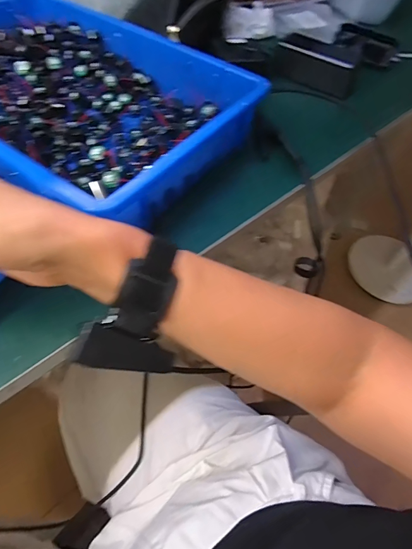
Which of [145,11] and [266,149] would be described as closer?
[266,149]

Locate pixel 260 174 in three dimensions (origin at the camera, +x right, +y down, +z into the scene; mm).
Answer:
(67, -125, 437)

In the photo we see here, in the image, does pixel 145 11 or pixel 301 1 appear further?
pixel 301 1

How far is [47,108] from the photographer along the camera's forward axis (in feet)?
1.437

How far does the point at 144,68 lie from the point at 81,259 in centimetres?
39.1

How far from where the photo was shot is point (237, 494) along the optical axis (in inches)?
14.66

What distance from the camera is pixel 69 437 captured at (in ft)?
1.775

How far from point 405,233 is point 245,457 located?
1.014 meters

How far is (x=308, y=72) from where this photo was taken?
553mm

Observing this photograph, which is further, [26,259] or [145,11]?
[145,11]

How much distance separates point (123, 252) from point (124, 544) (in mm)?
375

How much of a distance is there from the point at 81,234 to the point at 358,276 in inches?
46.73

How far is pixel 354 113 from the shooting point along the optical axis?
1.838 feet

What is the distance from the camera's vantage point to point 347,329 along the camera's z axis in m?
0.243

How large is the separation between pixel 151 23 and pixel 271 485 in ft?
2.135

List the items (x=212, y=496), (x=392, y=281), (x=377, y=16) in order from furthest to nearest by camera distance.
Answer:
(x=392, y=281)
(x=377, y=16)
(x=212, y=496)

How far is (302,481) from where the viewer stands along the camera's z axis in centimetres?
39.6

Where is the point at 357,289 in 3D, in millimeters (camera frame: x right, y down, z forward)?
(500, 49, 1158)

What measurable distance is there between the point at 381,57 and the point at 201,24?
0.320 meters

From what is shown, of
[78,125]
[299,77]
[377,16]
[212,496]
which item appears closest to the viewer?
[212,496]

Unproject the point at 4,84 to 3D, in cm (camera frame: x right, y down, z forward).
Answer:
(-25.5, -24.1, 44.4)

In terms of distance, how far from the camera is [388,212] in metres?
1.158

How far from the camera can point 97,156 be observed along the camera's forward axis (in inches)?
15.29
